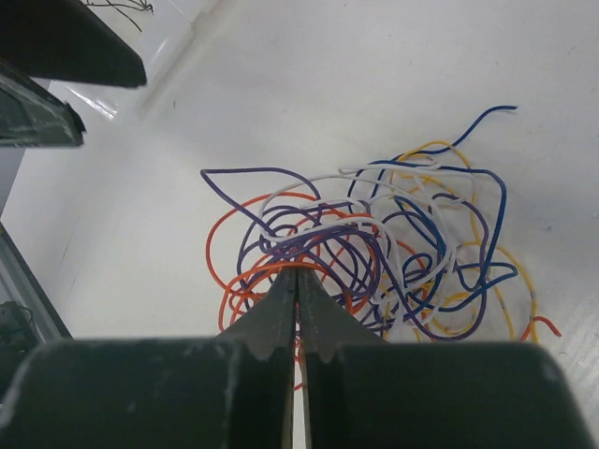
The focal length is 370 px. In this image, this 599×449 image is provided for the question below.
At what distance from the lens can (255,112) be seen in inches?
11.67

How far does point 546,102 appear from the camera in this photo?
186mm

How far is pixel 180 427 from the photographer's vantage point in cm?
3.1

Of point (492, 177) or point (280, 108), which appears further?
point (280, 108)

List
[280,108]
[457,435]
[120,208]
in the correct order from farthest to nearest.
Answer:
[120,208], [280,108], [457,435]

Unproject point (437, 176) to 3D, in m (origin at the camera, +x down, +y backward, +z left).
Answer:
(-0.031, -0.210, -0.080)

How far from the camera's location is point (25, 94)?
0.414ft

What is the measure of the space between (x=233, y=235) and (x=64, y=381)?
26.0 centimetres

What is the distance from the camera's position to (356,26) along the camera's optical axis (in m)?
0.254

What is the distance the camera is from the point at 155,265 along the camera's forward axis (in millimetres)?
339

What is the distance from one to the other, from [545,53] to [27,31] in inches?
9.75

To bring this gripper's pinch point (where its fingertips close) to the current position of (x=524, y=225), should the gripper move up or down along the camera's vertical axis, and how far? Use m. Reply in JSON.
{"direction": "up", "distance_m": 0.020}

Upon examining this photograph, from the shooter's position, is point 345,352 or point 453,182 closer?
point 345,352

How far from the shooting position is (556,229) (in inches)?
6.93

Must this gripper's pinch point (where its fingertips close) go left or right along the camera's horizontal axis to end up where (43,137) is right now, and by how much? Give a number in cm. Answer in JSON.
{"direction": "left", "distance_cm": 8.9}

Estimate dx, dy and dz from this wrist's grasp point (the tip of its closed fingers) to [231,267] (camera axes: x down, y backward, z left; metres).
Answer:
(0.010, -0.140, 0.050)

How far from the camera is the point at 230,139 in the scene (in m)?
0.308

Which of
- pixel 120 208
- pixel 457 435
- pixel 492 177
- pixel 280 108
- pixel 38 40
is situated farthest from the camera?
pixel 120 208

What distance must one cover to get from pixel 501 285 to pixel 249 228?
17.3 cm

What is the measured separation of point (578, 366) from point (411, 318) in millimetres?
74

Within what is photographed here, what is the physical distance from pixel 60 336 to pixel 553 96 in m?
0.493

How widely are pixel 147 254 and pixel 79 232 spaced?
0.133 meters

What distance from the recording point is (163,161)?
35.3cm

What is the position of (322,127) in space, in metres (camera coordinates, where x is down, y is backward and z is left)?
(-0.072, -0.258, -0.018)

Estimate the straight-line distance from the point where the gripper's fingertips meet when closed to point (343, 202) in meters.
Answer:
0.103

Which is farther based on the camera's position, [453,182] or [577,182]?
[453,182]

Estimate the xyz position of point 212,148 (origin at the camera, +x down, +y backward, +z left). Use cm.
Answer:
(-7.1, -31.8, 7.2)
